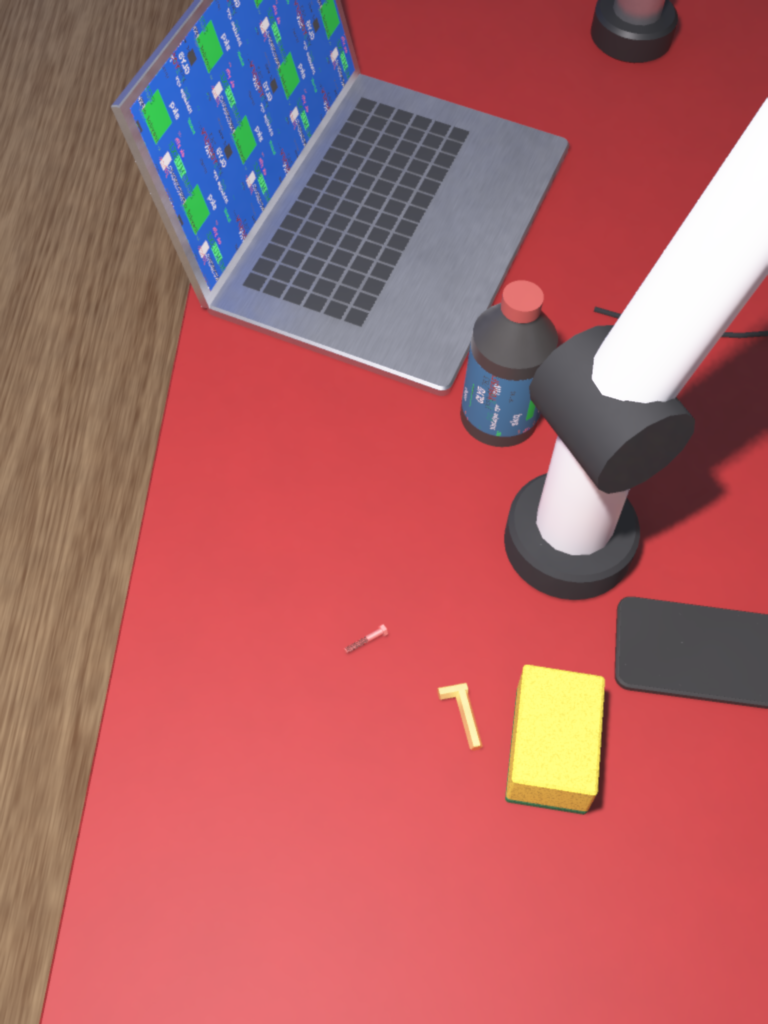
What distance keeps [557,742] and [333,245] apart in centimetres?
50.3

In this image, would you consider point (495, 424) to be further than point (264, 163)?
No

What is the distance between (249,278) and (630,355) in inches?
16.98

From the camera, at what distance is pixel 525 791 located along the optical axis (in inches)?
35.25

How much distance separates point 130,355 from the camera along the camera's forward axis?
81.40 inches

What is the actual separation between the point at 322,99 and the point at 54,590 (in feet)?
2.87

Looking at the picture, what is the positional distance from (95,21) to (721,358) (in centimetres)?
176.4

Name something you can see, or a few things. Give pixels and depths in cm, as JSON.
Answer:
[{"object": "bottle", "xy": [506, 367], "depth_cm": 99.4}, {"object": "sponge", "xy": [555, 740], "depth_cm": 90.0}]

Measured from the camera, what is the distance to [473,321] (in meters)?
1.13

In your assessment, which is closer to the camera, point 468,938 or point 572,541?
point 468,938

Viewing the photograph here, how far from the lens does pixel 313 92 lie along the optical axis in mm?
1222

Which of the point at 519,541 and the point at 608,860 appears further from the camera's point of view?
the point at 519,541

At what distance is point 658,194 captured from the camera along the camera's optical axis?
1243mm

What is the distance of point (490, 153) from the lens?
1.25m

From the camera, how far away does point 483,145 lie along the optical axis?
125.0 cm

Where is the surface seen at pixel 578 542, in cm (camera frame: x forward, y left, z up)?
(97.2, -14.2, -2.2)

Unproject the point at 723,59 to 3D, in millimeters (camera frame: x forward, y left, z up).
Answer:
(1351, -344, 459)

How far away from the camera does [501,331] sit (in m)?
0.99
